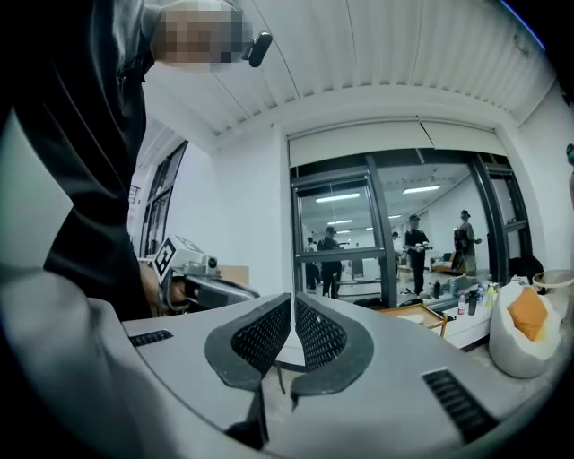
Input: the depth at the point at (268, 179)? In feet, please.
Output: 4 ft
Input: Estimate depth: the point at (240, 215). In feet, please.
Output: 4 ft
Input: Who's farther from the camera here, the point at (276, 225) or the point at (311, 127)?
Output: the point at (311, 127)
